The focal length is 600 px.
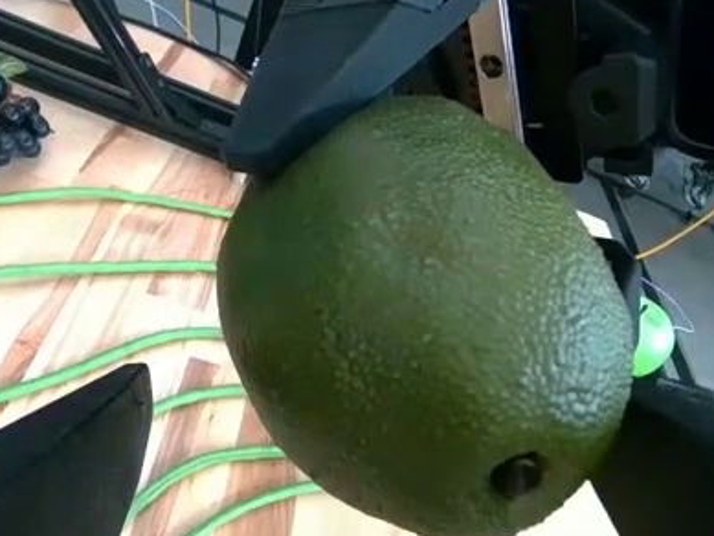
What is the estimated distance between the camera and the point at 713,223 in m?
3.474

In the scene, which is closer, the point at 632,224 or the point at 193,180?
the point at 193,180

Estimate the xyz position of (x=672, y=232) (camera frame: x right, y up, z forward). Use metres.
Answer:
(1.568, 0.177, 3.085)

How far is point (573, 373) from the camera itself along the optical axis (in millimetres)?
75

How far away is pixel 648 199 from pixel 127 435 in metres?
3.556

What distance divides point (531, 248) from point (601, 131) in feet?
0.239

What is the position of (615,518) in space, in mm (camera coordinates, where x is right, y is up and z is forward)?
(40, -39, 94)

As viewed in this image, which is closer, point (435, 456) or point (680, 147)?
point (435, 456)

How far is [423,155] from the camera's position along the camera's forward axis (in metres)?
0.083

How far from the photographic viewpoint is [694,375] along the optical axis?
2312mm

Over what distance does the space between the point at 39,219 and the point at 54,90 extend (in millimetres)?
160

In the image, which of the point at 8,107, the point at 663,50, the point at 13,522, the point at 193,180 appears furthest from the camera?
the point at 193,180

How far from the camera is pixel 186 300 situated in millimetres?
419

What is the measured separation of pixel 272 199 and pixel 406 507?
4.7 cm

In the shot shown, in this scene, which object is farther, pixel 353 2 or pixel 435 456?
pixel 353 2

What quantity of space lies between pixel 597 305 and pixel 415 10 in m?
0.055

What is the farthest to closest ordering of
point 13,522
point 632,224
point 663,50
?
point 632,224
point 663,50
point 13,522

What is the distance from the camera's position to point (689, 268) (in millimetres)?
2947

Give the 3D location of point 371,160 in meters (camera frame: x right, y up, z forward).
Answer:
(0.002, 0.015, 0.083)

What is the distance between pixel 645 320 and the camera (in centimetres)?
53.3

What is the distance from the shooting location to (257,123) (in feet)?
0.310

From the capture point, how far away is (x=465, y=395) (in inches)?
2.81

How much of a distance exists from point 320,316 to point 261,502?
0.968ft
